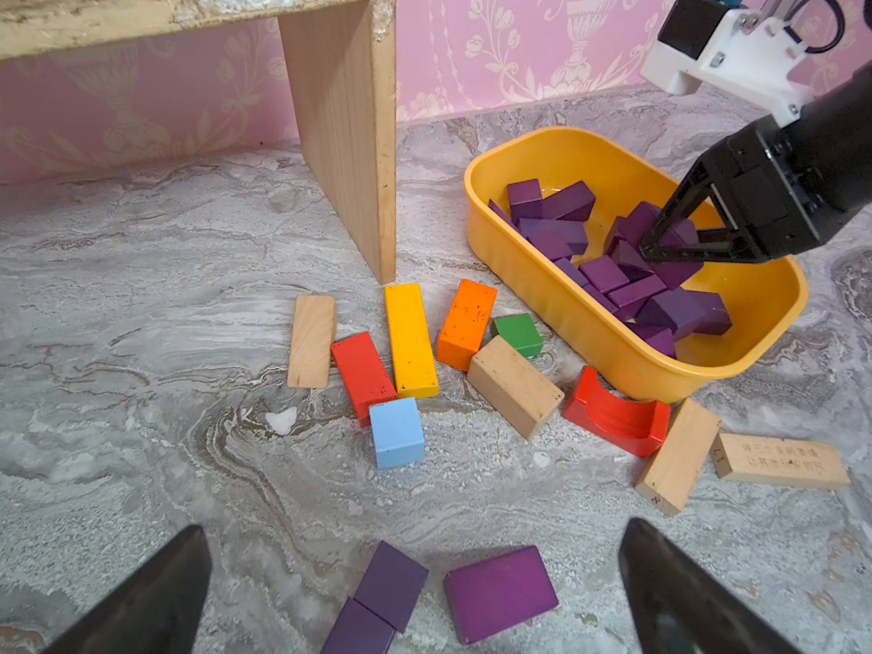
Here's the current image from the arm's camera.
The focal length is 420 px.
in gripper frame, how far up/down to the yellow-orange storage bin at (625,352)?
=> Down 6.1cm
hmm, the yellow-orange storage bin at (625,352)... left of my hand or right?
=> right
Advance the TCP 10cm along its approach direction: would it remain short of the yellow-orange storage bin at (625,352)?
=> Yep
